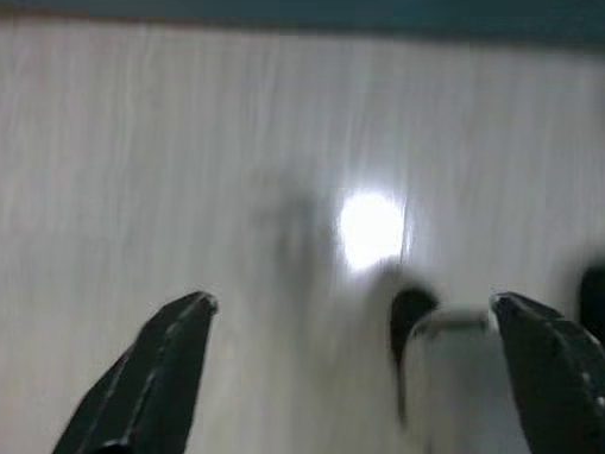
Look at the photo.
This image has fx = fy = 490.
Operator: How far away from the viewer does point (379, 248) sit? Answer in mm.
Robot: 641 mm
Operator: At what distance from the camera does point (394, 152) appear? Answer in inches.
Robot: 25.1 in
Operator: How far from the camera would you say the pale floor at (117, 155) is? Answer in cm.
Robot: 69.4 cm
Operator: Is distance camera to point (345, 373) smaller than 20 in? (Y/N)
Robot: N
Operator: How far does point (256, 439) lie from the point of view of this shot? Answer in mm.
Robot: 658 mm
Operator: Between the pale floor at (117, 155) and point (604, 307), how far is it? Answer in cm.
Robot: 68.2 cm
